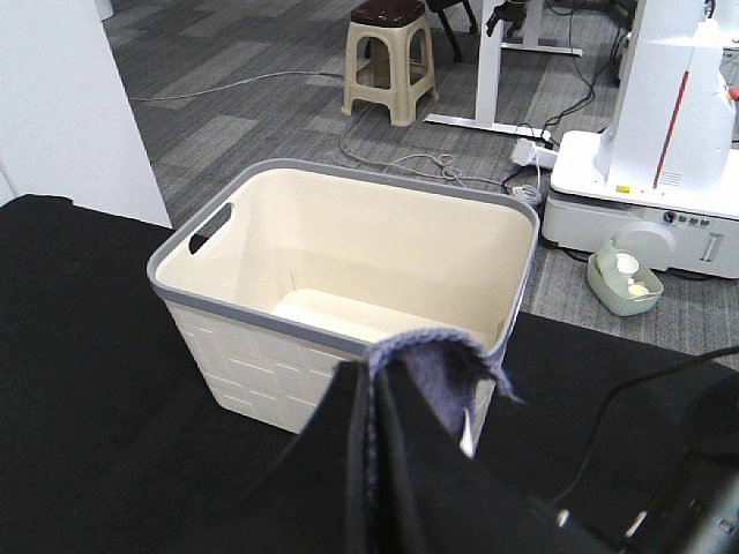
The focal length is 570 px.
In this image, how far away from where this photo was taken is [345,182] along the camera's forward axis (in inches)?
27.36

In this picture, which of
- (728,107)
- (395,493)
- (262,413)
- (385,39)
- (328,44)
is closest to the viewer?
(395,493)

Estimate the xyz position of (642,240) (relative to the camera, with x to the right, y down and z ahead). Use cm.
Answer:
(84.2, -3.3, 175.8)

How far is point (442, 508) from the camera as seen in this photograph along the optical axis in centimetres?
6.8

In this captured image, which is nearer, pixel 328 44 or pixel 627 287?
pixel 627 287

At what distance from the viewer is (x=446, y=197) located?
64.9 centimetres

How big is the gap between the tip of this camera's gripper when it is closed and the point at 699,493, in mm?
317

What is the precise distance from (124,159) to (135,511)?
3.126 feet

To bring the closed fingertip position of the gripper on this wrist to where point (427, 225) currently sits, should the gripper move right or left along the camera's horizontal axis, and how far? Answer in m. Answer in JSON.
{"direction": "right", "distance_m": 0.072}

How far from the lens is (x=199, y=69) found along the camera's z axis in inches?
124.80

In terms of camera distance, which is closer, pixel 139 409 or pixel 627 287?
pixel 139 409

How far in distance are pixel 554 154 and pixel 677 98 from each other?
59.3 cm

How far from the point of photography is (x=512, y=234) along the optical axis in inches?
24.76

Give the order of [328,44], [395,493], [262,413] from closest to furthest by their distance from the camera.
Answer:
[395,493] < [262,413] < [328,44]

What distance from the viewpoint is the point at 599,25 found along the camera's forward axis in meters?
3.360

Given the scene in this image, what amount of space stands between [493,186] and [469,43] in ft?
4.786

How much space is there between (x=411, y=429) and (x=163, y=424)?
64.0 centimetres

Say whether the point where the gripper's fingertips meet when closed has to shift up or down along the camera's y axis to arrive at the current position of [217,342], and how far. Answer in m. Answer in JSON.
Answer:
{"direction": "down", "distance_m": 0.059}

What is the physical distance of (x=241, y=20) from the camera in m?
3.778

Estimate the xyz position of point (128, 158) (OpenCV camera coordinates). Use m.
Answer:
(-0.562, -0.219, 1.353)

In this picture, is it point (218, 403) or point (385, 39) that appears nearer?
point (218, 403)

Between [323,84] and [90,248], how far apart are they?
2213 mm

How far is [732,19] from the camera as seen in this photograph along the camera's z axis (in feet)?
5.857

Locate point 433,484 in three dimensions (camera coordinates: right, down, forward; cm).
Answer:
(0.9, 3.0, 7.4)

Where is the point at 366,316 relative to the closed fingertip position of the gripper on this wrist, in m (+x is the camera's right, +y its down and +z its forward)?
(-0.001, 0.057, 0.652)

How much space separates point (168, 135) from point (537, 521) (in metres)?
2.744

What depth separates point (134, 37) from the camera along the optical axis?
3.636 meters
